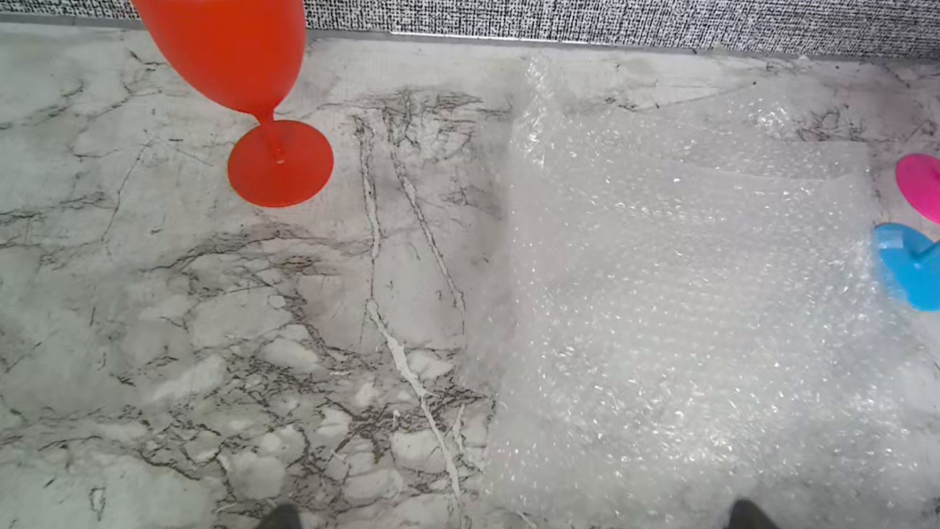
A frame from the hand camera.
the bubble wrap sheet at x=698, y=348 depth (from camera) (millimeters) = 367
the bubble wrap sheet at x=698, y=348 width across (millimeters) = 316
